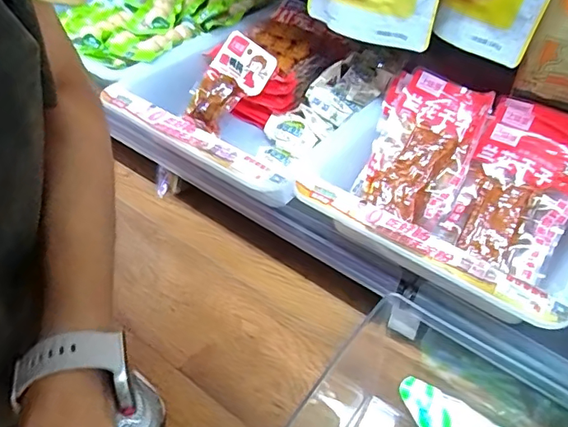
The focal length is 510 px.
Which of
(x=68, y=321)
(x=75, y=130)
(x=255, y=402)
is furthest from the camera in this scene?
(x=255, y=402)

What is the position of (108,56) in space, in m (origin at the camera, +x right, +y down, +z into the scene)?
(-0.214, -0.191, 0.628)

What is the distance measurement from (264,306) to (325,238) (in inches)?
5.23

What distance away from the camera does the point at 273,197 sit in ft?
1.694

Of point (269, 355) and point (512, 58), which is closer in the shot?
point (512, 58)

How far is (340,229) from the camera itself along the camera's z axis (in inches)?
19.49

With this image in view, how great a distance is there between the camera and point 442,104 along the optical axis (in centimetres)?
48.4

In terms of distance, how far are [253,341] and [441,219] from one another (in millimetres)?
238

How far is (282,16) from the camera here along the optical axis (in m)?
0.704

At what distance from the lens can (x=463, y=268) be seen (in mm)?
389

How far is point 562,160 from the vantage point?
454mm

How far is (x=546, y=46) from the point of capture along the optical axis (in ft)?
1.455

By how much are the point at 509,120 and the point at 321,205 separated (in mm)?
201

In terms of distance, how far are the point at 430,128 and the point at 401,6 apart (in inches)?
4.64

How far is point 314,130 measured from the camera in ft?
1.918

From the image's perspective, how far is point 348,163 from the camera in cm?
53.3

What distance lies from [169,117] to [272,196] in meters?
0.133

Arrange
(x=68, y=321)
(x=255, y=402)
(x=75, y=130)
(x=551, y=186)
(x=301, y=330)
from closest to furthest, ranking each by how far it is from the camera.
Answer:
1. (x=68, y=321)
2. (x=75, y=130)
3. (x=551, y=186)
4. (x=255, y=402)
5. (x=301, y=330)

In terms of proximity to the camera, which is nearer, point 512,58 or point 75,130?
point 75,130

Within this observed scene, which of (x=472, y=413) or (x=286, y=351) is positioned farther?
(x=286, y=351)

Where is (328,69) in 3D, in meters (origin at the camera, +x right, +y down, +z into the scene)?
(0.053, -0.174, 0.613)

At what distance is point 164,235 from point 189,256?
1.96 inches

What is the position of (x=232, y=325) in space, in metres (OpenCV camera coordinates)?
(-0.056, 0.122, 0.567)
